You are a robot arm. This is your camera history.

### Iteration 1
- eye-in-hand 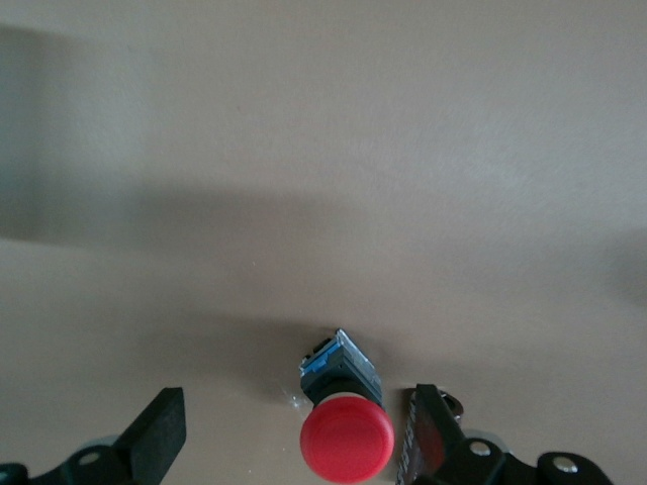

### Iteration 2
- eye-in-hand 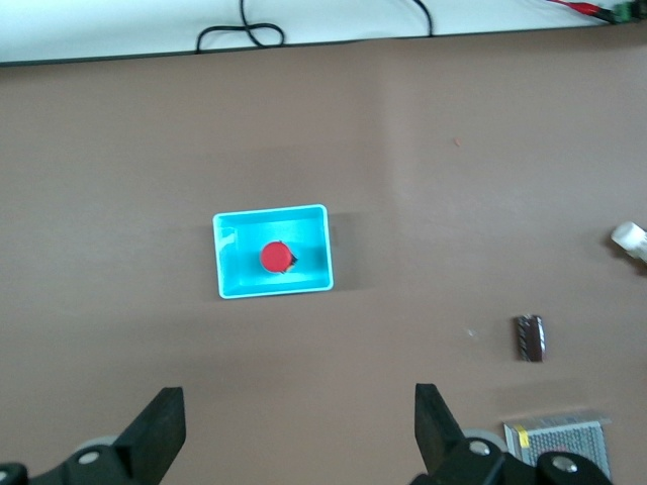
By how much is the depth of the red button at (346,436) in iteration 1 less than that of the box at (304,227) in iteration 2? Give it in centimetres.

41.2cm.

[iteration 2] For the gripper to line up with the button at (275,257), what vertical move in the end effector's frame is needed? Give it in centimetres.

2.0cm up.

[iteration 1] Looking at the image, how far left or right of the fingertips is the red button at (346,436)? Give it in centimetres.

1.8cm right.

